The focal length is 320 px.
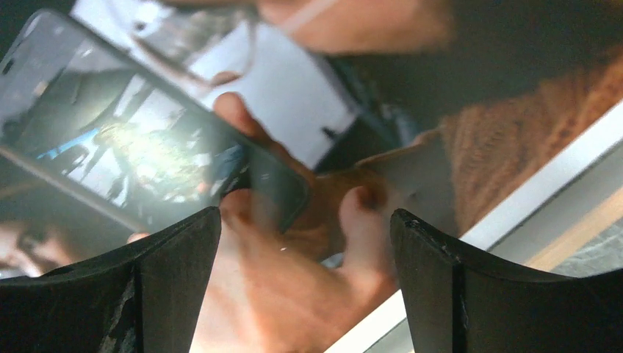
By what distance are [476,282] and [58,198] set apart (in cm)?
17.6

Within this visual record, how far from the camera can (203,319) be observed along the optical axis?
17.5 cm

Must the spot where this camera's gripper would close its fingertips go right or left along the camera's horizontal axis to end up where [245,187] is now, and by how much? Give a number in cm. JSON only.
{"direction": "left", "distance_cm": 2.9}

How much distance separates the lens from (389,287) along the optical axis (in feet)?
0.589

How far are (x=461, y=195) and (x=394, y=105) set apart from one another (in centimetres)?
6.1

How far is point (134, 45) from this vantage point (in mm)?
130

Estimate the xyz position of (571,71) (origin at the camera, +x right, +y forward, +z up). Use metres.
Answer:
(0.119, 0.147, 0.048)

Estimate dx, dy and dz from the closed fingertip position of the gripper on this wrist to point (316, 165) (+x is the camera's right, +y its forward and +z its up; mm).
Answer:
(5, 3, 23)

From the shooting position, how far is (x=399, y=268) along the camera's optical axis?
13.5cm

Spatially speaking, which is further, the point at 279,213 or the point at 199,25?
the point at 279,213

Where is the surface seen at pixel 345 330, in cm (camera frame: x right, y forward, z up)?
(1.7, 18.9, -9.2)

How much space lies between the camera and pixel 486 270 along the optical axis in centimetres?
7.4

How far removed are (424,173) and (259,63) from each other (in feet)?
0.306

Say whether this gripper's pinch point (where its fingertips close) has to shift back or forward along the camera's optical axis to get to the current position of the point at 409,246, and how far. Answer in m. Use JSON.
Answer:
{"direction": "back", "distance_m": 0.030}

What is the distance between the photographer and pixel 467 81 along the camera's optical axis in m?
0.145

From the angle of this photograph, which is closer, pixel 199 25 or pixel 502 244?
pixel 199 25

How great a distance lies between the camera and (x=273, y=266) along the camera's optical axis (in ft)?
0.552

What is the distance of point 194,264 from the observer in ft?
0.395

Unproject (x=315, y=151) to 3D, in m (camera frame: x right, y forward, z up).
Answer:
(-0.001, 0.150, 0.011)

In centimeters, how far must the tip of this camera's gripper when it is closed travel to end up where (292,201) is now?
1.2

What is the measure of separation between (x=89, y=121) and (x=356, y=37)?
12.2 centimetres

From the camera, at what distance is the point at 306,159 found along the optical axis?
0.495 ft

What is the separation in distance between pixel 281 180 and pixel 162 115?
60 millimetres

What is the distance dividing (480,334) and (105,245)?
0.167 meters

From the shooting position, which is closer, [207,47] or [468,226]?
[207,47]
